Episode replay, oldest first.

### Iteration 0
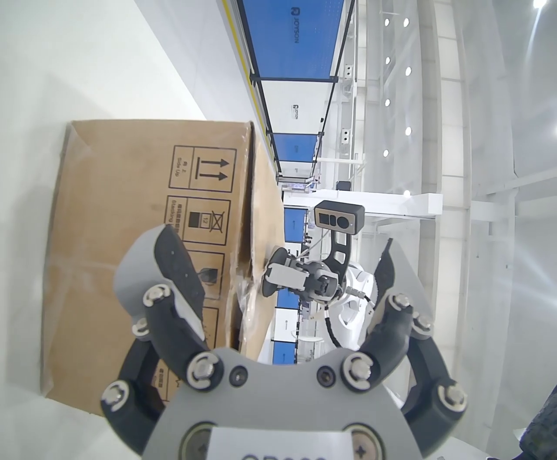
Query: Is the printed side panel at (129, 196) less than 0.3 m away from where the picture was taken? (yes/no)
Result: yes

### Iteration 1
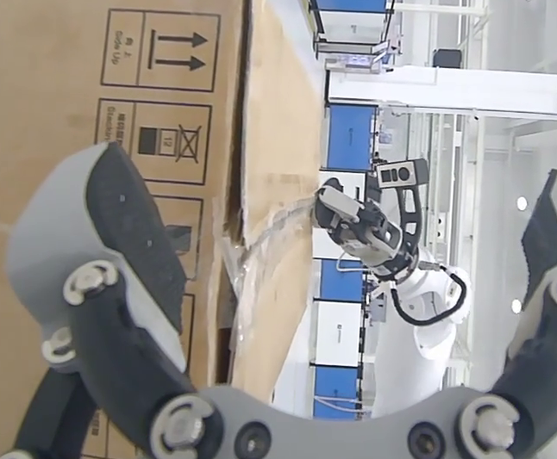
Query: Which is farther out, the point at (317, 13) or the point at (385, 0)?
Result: the point at (317, 13)
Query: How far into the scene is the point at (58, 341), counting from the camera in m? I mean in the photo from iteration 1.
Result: 0.09 m
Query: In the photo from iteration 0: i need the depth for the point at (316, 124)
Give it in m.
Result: 3.73 m
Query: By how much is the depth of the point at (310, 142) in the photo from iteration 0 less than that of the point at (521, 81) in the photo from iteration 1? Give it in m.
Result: 1.70 m
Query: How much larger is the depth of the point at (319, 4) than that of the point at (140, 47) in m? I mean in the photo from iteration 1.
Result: 4.70 m
